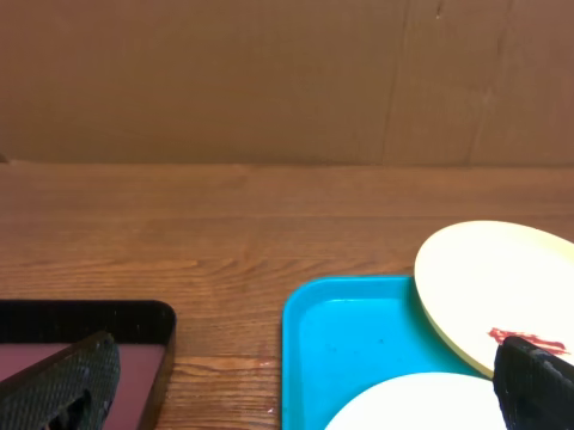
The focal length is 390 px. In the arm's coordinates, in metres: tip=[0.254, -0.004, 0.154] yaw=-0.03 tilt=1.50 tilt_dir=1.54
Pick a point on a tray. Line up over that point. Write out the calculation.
Tray: at (335, 335)
Spot straight below the gripper: below the picture
Offset right in the picture ≈ 0.029 m
Offset up in the picture ≈ 0.158 m
Picture right, in the arm's axes = (cos(yaw), sin(yaw)) = (cos(-0.03), sin(-0.03)) = (1.000, -0.030)
Picture up, in the arm's axes = (-sin(yaw), cos(yaw)) = (0.030, 1.000)
Move = offset right × picture right + offset up × picture up = 0.029 × (1.000, -0.030) + 0.158 × (0.030, 1.000) = (0.034, 0.157) m
New position = tip + move = (0.254, -0.004) + (0.034, 0.157) = (0.288, 0.153) m
Length of the move = √(0.034² + 0.157²) = 0.161 m
Lined up before the move (within 0.02 m)? 0.161 ≥ 0.02, so no
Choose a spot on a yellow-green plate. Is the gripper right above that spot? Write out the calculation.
Yellow-green plate: at (523, 293)
Spot straight below the gripper: below the picture
Offset right in the picture ≈ 0.203 m
Offset up in the picture ≈ 0.205 m
Picture right, in the arm's axes = (cos(yaw), sin(yaw)) = (cos(-0.03), sin(-0.03)) = (1.000, -0.030)
Picture up, in the arm's axes = (-sin(yaw), cos(yaw)) = (0.030, 1.000)
Move = offset right × picture right + offset up × picture up = 0.203 × (1.000, -0.030) + 0.205 × (0.030, 1.000) = (0.209, 0.199) m
New position = tip + move = (0.254, -0.004) + (0.209, 0.199) = (0.463, 0.195) m
Length of the move = √(0.209² + 0.199²) = 0.289 m
Lined up (within 0.02 m)? 0.289 ≥ 0.02, so no
